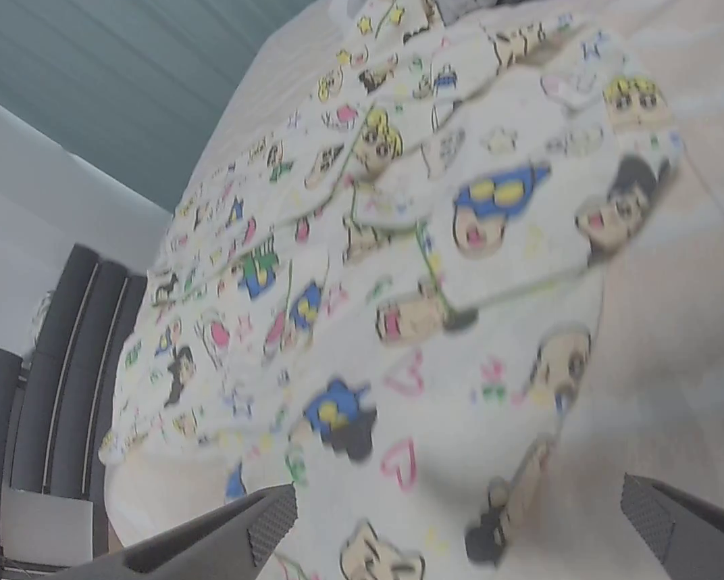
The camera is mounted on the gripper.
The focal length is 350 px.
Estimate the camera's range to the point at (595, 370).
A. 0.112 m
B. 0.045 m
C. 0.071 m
A. 0.112 m
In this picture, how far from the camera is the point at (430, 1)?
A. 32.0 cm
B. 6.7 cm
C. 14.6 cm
A. 32.0 cm
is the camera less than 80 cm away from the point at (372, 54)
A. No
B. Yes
B. Yes
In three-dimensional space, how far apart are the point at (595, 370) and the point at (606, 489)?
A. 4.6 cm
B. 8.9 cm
A. 4.6 cm
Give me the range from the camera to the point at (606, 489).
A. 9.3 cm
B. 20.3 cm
A. 9.3 cm
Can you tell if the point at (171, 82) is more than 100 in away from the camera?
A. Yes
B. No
B. No
